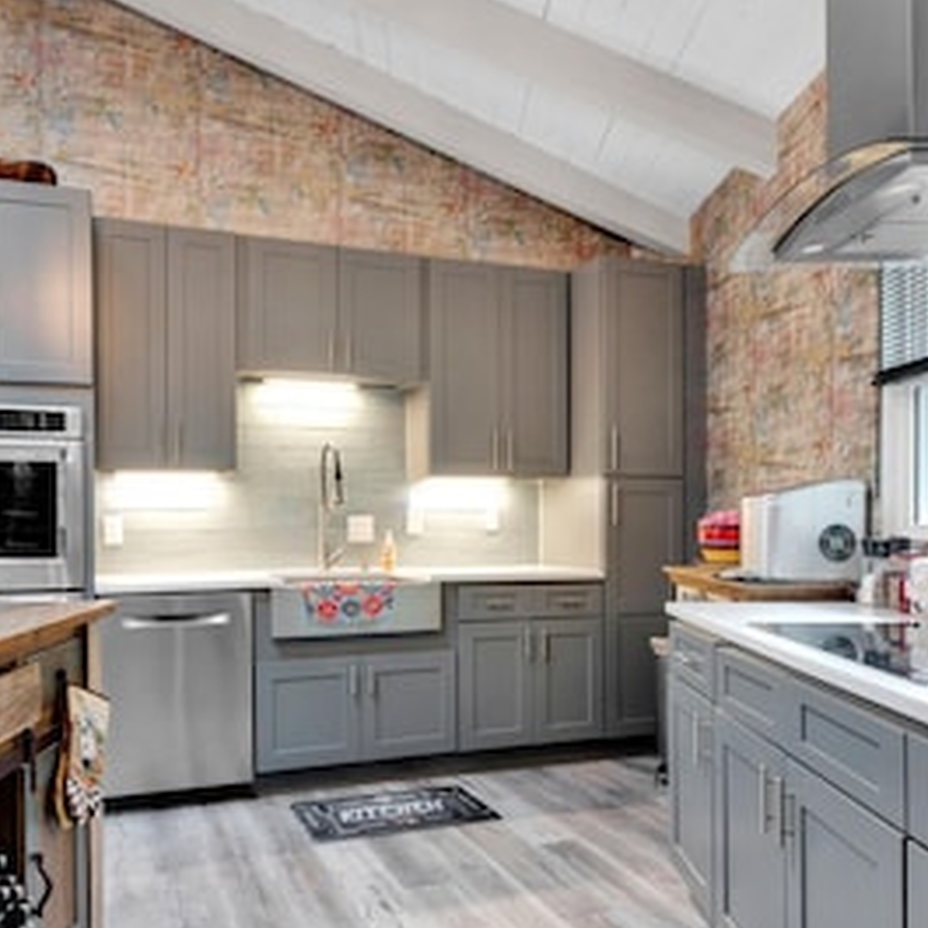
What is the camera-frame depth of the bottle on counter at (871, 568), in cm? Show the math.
Edge pixels: (878, 537), (870, 607)
Real span parallel to the image plane ≈ 22.2 cm
Span in pixels = √((878 - 870)² + (607 - 537)²) = 70 px
Focal length ≈ 910 px
Depth = focal length × real span / span in pixels = 910 × 22.2 / 70 = 288.6 cm
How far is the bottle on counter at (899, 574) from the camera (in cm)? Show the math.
Edge pixels: (900, 535), (893, 610)
Real span parallel to the image plane ≈ 22.7 cm
Span in pixels = √((900 - 893)² + (610 - 535)²) = 75 px
Depth = focal length × real span / span in pixels = 910 × 22.7 / 75 = 275.4 cm
